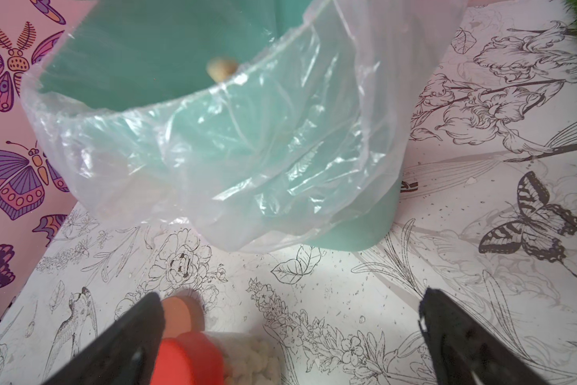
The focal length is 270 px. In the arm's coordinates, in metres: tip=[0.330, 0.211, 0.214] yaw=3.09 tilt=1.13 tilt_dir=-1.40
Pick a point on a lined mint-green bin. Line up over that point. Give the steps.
Lined mint-green bin: pixel (265, 159)
Where the gripper would land: (382, 340)
Gap right in the picture ≈ 0.001 m
Gap up in the picture ≈ 0.042 m
Picture right, in the arm's axes = (cos(yaw), sin(yaw)) = (cos(3.09), sin(3.09)) = (-0.999, 0.052)
Picture up, in the arm's axes = (-sin(yaw), cos(yaw)) = (-0.052, -0.999)
Move = gap right * picture right + gap up * picture up = 0.001 * (-0.999, 0.052) + 0.042 * (-0.052, -0.999) = (-0.003, -0.042) m
Goal = tip + move = (0.330, 0.211) + (-0.003, -0.042) = (0.327, 0.169) m
Length of the move = sqrt((-0.003)^2 + (-0.042)^2) = 0.042 m
Lined up before moving (within 0.02 m)? 0.042 >= 0.02, so no
